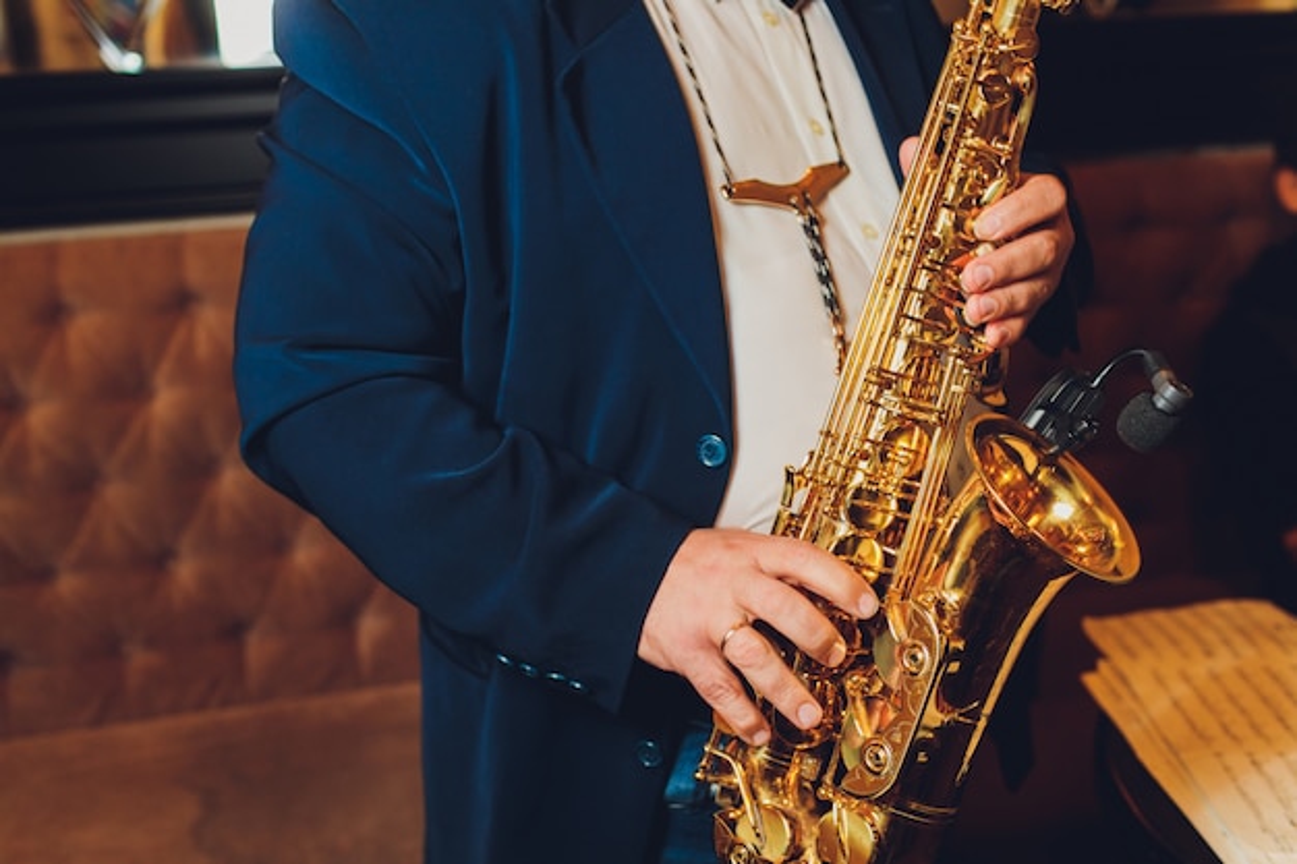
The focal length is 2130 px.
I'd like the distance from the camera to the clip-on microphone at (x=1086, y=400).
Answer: The depth of the clip-on microphone at (x=1086, y=400) is 1430 mm.
